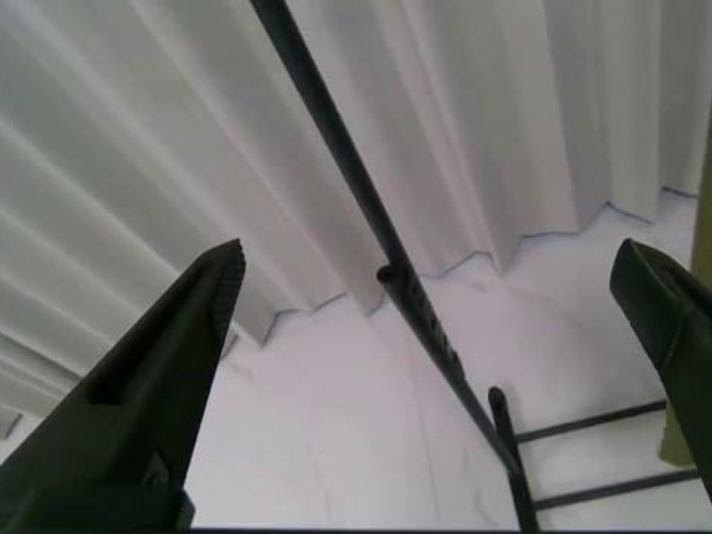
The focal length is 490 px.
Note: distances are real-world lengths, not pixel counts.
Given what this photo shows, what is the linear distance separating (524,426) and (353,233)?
639 mm

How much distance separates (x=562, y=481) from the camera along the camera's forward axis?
0.947m

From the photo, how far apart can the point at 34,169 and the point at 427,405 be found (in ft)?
3.370

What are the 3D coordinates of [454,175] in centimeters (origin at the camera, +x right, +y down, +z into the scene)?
(24.6, -22.4, 116.8)

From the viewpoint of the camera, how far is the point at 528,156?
115.2 cm

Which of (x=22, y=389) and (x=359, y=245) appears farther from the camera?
(x=22, y=389)

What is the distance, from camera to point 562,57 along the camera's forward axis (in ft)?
3.109

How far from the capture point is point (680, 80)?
99.6 cm

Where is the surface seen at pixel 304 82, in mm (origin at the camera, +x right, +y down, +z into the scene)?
(-37, -138, 362)

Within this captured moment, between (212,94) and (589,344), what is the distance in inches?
39.32

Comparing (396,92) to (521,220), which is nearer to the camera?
(396,92)

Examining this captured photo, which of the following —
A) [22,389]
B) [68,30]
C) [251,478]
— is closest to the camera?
[68,30]

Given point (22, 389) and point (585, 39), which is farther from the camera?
point (22, 389)

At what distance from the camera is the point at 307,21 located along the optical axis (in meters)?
0.892

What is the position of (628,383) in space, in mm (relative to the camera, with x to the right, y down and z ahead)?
(605, 259, 1014)

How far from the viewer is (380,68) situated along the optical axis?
3.196 feet

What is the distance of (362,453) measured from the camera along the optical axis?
46.03 inches

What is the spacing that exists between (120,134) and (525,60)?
86.0cm

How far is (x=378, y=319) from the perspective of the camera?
4.624 feet

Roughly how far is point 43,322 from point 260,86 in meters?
0.926

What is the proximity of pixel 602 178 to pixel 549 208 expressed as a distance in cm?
15.3

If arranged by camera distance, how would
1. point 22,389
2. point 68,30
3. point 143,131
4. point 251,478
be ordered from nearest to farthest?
point 68,30 < point 143,131 < point 251,478 < point 22,389

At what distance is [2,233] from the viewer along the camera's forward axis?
1146 millimetres
